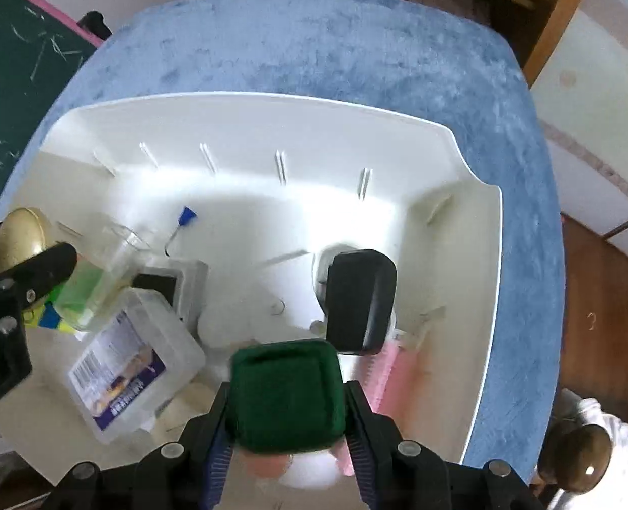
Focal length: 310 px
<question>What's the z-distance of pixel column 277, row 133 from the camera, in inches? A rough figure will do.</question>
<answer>7 in</answer>
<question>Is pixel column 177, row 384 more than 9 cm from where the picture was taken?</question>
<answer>yes</answer>
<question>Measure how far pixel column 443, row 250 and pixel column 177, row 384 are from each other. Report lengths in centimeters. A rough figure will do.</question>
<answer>18 cm</answer>
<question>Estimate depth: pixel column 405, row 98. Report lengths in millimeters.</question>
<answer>269 mm</answer>
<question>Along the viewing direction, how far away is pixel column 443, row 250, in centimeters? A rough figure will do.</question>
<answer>19 cm</answer>
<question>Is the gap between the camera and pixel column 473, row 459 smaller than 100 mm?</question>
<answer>no</answer>
